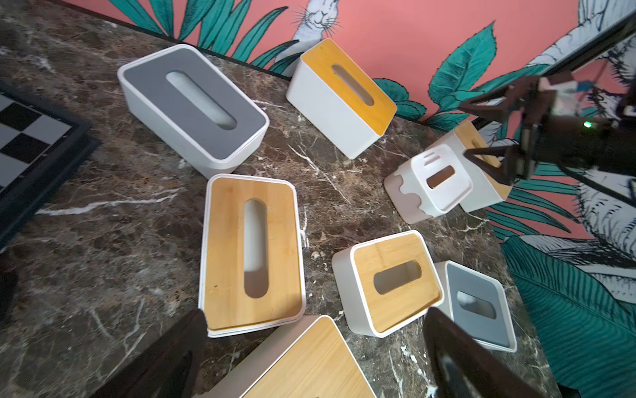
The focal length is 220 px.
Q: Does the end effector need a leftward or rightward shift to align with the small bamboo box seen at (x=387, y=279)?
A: Right
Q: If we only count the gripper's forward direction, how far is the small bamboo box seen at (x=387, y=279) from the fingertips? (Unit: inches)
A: 7.8 in
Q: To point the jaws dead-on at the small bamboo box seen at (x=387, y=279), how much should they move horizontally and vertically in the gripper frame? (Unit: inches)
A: 4.8 in right and 7.4 in down
